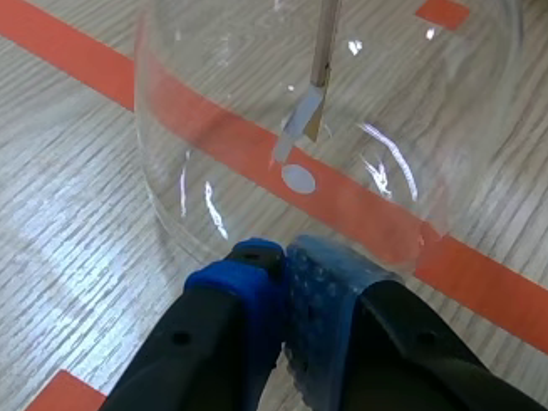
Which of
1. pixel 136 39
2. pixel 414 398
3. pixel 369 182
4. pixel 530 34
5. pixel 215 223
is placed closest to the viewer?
pixel 414 398

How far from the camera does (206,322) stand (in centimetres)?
9.5

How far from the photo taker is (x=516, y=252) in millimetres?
205

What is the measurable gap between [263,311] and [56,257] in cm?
9.6

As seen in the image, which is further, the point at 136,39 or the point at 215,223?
the point at 136,39

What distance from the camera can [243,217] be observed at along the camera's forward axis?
19.8cm

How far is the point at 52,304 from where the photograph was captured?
17.8cm

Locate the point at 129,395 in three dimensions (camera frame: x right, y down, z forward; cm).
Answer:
(-1.7, 2.3, 7.8)

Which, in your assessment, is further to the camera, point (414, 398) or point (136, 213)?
point (136, 213)

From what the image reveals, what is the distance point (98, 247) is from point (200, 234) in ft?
0.100

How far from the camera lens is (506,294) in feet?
0.641

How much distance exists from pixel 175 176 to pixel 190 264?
0.029 m

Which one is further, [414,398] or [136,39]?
[136,39]

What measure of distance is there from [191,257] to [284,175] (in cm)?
4.0

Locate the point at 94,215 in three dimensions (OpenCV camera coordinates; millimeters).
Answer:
(-55, 3, 198)

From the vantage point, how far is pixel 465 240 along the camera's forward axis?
206 millimetres

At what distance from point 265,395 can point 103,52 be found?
5.60 inches

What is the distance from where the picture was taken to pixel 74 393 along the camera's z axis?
16.3cm

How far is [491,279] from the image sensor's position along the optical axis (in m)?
0.198

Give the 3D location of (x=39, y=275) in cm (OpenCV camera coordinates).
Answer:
(-6.7, 2.0, 18.3)

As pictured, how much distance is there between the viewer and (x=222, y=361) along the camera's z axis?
0.093 meters

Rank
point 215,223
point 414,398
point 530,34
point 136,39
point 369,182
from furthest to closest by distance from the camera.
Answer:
point 530,34 > point 136,39 > point 369,182 > point 215,223 > point 414,398

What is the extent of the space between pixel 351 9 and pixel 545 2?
184 millimetres
